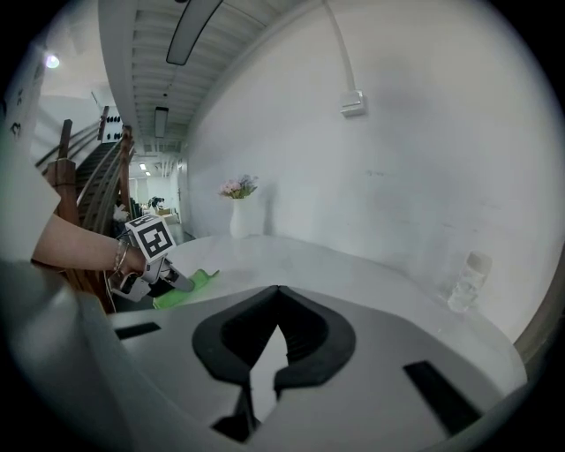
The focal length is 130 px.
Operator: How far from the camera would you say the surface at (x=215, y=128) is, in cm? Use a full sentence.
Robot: Seen from the camera, the surface at (x=215, y=128) lies at a depth of 118.1 centimetres.
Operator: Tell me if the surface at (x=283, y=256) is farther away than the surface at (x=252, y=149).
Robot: no
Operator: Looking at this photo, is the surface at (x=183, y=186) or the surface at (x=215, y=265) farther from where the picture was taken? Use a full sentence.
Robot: Between the surface at (x=215, y=265) and the surface at (x=183, y=186), the one that lies farther from the camera is the surface at (x=183, y=186).
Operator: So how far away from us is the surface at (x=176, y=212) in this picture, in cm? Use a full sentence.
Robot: The camera sees the surface at (x=176, y=212) at a depth of 350.2 centimetres.
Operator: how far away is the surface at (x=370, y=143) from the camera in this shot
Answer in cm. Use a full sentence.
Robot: The surface at (x=370, y=143) sits 37.2 centimetres from the camera.
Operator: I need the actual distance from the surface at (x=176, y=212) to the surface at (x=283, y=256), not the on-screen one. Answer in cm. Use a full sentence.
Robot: The distance from the surface at (x=176, y=212) to the surface at (x=283, y=256) is 444.2 centimetres.
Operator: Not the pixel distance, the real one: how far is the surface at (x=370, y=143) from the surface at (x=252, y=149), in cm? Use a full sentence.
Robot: Between the surface at (x=370, y=143) and the surface at (x=252, y=149), the distance is 69.3 centimetres.
